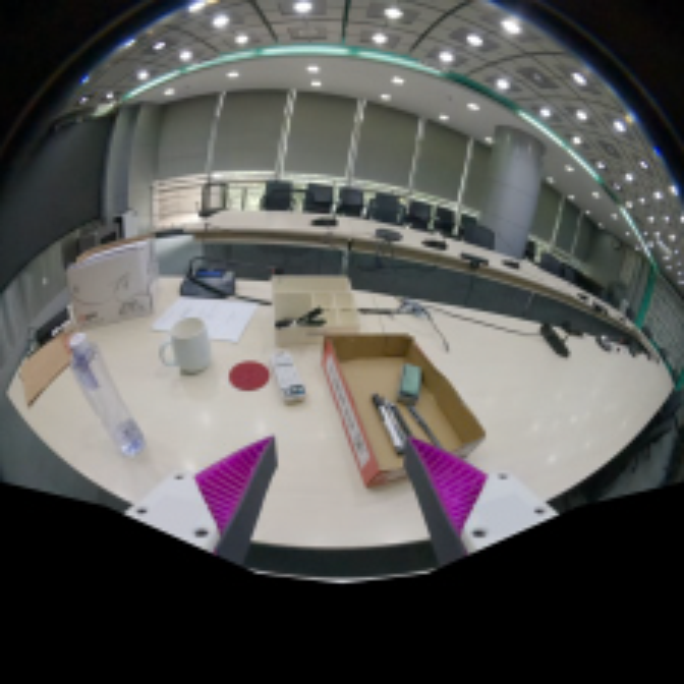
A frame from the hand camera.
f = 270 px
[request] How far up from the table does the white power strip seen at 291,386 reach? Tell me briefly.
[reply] It's 2.9 cm tall.
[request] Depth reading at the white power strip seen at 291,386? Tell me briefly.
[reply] 51.4 cm from the camera.
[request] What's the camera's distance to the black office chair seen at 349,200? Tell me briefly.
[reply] Somewhere near 460.7 cm.
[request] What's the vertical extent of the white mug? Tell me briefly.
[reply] Its top is 10.0 cm up.
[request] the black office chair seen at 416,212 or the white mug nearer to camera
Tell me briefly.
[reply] the white mug
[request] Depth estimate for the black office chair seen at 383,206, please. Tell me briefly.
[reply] Its depth is about 461.5 cm.
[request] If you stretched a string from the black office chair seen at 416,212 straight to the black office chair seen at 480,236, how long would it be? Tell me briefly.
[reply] Roughly 220.3 cm.
